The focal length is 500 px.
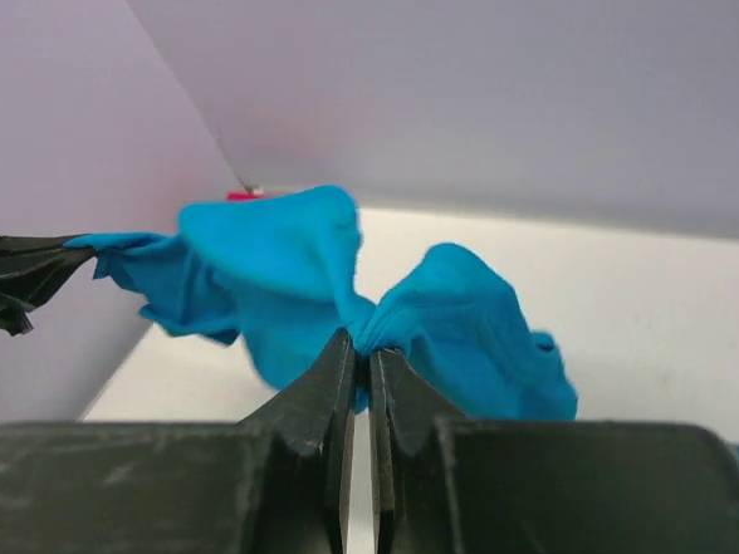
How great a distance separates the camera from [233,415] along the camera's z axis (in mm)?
777

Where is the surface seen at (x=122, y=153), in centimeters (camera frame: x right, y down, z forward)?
(-45.8, -22.9, 91.4)

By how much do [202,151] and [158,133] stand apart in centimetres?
11.7

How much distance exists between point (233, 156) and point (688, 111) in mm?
876

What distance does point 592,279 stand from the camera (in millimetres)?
744

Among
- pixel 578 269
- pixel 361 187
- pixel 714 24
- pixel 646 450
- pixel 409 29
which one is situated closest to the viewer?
pixel 646 450

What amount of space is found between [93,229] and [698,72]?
37.54 inches

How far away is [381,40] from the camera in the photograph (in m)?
0.727

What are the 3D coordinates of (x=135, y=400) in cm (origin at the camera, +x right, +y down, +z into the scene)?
(-40.8, 21.4, 85.7)

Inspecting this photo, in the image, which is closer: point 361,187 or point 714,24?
point 714,24

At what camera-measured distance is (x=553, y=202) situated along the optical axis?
83.6 centimetres

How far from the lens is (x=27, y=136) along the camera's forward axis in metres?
0.769

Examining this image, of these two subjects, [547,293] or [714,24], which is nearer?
[714,24]

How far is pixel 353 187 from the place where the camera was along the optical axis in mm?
1029

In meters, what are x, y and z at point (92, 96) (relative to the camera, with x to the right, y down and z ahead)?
(-0.478, -0.312, 0.847)

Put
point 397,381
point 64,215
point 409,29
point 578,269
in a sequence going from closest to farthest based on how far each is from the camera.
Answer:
point 397,381, point 409,29, point 578,269, point 64,215

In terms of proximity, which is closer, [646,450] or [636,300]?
[646,450]

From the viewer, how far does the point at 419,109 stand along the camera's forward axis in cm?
80.0

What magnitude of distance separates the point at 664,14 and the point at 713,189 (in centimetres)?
27.2

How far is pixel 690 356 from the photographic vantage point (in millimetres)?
629

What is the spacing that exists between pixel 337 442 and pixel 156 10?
0.998 meters

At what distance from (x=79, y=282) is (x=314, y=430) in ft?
3.129

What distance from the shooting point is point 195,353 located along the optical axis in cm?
88.5
